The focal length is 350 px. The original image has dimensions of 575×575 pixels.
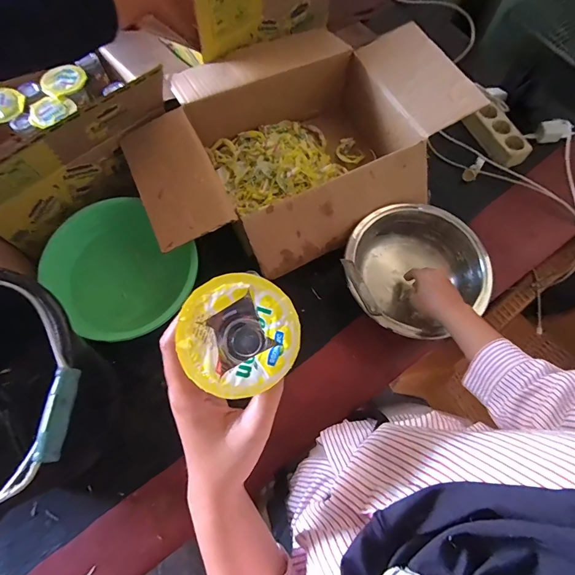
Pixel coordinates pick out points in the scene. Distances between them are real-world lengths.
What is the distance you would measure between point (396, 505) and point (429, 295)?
36.3cm

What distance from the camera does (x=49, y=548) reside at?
1.601 ft

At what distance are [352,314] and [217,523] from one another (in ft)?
1.39

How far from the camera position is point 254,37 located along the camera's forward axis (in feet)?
2.25

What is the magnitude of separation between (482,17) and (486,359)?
90.9 cm

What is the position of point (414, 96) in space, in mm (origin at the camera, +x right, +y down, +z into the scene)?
(208, -311, 573)

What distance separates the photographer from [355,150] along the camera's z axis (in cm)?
71.2

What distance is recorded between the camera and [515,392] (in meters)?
0.37

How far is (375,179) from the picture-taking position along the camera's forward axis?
0.56 metres

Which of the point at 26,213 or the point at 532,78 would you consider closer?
the point at 26,213

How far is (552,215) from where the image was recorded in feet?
2.14

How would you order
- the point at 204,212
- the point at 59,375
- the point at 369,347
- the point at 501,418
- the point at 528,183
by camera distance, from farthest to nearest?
the point at 528,183, the point at 369,347, the point at 204,212, the point at 501,418, the point at 59,375

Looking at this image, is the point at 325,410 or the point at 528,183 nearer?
the point at 325,410

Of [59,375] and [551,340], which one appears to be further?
[551,340]

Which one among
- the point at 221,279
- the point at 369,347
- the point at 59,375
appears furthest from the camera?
the point at 369,347

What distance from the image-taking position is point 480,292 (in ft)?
1.79

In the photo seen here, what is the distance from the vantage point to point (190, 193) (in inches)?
20.94

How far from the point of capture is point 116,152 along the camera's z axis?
1.968 ft

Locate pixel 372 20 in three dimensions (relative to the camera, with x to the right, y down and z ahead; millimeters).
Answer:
(231, -725, 957)

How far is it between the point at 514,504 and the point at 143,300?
0.58 m

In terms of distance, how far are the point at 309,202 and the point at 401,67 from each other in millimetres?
285

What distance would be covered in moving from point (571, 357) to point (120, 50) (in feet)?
4.38

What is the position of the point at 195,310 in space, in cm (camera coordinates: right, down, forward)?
(-5.6, 1.4, 21.4)
